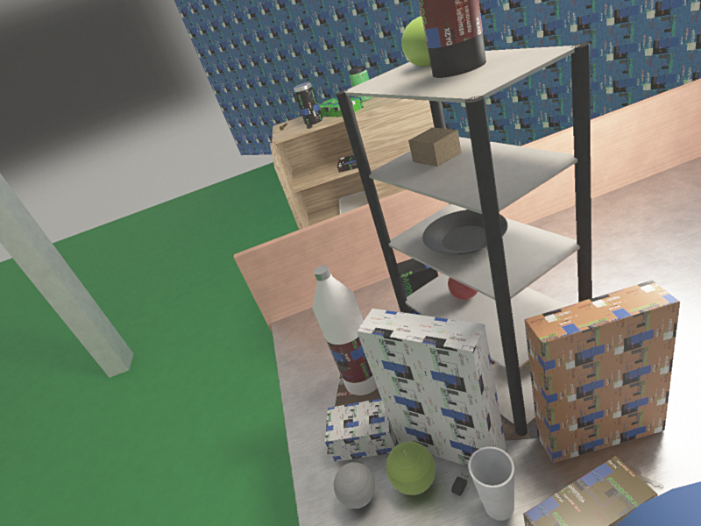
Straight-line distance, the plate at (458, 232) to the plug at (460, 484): 437 millimetres.
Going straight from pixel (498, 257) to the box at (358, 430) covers 435 millimetres.
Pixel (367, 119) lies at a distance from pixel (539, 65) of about 1182 millimetres.
